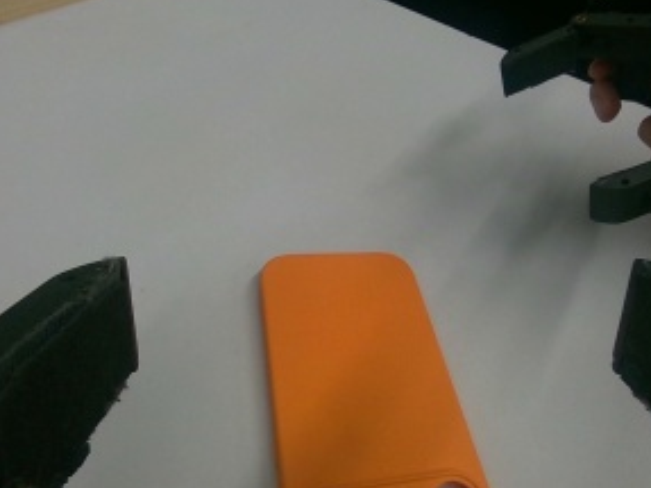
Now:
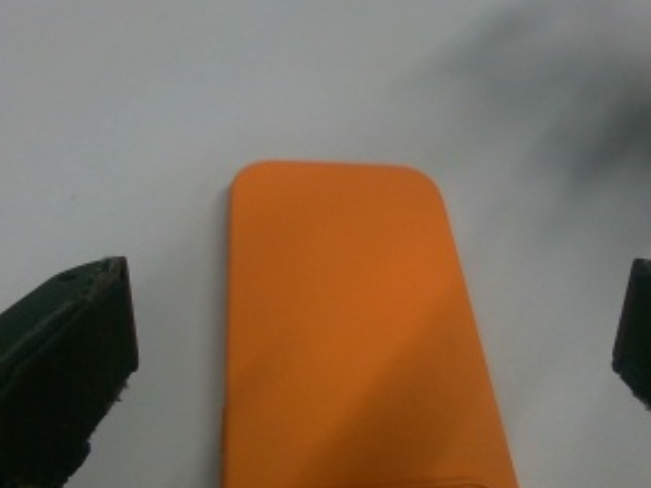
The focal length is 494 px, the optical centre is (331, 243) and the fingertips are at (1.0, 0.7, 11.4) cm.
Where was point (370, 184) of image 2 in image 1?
[362, 268]
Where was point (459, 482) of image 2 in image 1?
[442, 473]
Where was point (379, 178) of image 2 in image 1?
[368, 262]
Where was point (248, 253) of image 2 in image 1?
[279, 324]
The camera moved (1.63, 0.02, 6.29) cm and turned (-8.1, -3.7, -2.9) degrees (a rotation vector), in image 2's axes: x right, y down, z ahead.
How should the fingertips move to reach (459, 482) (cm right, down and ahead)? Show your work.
Same point in image 1: (442, 473)
Lens distortion: small
Corrected for the turn = (442, 473) rotated by (8.1, 3.7, 2.9) degrees = (459, 401)
Parallax in y = 401 - 482 = -81 px
Pixels from centre = 401 - 243 = 158 px
Depth = (focal length · move down - pixels from centre · move ahead) / parallax = (494 · 0.02 - 158 · 6.29) / (-81) = (9.88 - 993.82) / (-81) = -983.94 / (-81) = 12.1 cm
Right of the camera = (x - centre x) · depth / focal length = (459 - 331) · 12.1 / 494 = 3.1 cm
Down from the camera = (y - centre y) · depth / focal length = (482 - 243) · 12.1 / 494 = 5.9 cm
Offset = (right, down, depth) - fingertips = (3.1, 5.9, 12.1) - (1.0, 0.7, 11.4) = (2.1, 5.2, 0.7) cm
Is that point where the fingertips would close? no
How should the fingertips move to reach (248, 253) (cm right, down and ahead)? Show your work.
Same point in image 1: (279, 324)
Lens distortion: small
Corrected for the turn = (279, 324) rotated by (8.1, 3.7, 2.9) degrees = (309, 251)
Parallax in x = 309 - 248 = 61 px
Pixels from centre = 309 - 331 = -22 px
Depth = (focal length · move right - pixels from centre · move ahead) / parallax = (494 · 1.63 - (-22) · 6.29) / 61 = (805.22 - (-138.38)) / 61 = 943.6 / 61 = 15.5 cm
Right of the camera = (x - centre x) · depth / focal length = (248 - 331) · 15.5 / 494 = -2.6 cm
Down from the camera = (y - centre y) · depth / focal length = (253 - 243) · 15.5 / 494 = 0.3 cm
Offset = (right, down, depth) - fingertips = (-2.6, 0.3, 15.5) - (1.0, 0.7, 11.4) = (-3.6, -0.4, 4.1) cm
Is that point where the fingertips would close? no
